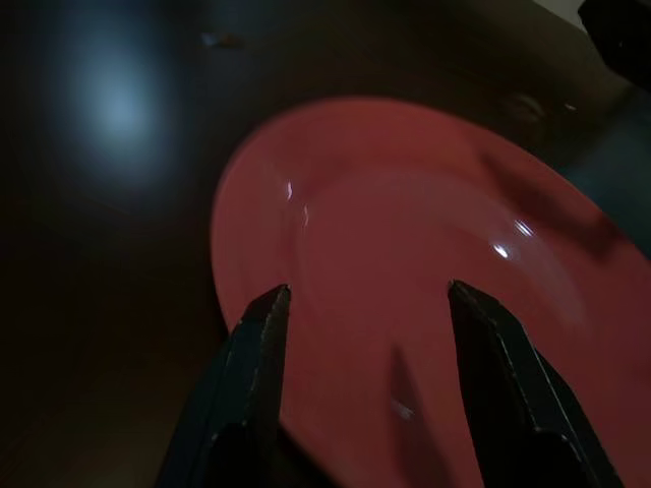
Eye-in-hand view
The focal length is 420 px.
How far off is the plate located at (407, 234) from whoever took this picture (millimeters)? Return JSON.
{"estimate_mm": 207}
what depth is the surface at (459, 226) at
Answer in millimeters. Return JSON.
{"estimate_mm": 223}
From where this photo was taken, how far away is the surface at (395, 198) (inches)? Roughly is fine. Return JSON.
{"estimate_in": 9}
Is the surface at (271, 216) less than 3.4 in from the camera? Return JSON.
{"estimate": false}
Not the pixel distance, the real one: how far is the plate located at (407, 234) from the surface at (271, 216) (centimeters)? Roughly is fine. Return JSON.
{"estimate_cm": 8}
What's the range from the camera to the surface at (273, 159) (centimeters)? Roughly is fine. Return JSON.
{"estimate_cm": 17}
